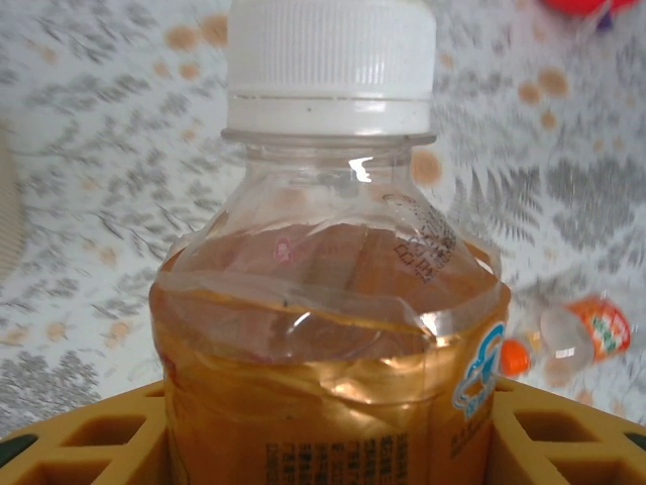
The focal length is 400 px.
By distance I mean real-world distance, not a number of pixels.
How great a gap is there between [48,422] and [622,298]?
0.51m

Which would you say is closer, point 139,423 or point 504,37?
point 139,423

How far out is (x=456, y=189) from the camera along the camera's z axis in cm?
41.2

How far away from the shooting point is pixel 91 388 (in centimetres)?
30.8

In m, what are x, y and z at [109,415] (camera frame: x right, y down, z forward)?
(-0.038, 0.031, 0.071)

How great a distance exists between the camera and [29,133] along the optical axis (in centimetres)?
34.6

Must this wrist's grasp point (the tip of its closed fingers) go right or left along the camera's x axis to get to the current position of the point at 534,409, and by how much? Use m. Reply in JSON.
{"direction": "right", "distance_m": 0.037}

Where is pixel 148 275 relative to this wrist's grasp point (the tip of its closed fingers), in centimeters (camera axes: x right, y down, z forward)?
(-14.6, -0.7, 24.2)

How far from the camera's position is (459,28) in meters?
0.47

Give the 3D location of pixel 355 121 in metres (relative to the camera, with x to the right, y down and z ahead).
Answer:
(0.008, -0.027, 0.089)

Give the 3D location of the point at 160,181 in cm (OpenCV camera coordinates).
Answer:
(-14.2, -5.5, 35.7)

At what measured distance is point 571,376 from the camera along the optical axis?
15.12 inches

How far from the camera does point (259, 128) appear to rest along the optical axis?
0.304ft

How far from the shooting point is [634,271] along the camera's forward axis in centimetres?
42.8

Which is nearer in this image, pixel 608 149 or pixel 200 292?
pixel 200 292

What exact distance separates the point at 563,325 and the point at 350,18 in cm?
35.6

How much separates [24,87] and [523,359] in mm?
498

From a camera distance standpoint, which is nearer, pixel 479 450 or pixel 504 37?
pixel 479 450

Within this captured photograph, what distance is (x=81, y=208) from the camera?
339mm

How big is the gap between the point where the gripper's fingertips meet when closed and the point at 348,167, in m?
0.05

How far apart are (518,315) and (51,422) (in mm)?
404

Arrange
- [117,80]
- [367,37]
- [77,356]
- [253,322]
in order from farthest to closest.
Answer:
[117,80] > [77,356] > [367,37] > [253,322]

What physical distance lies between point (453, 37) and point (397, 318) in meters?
0.49

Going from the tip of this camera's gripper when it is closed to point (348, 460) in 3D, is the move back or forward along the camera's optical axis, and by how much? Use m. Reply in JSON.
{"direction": "back", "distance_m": 0.038}

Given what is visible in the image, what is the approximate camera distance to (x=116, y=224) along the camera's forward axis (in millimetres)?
341

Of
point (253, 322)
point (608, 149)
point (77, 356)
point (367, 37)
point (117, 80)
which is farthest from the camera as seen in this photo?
point (608, 149)

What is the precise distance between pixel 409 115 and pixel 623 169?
19.69 inches
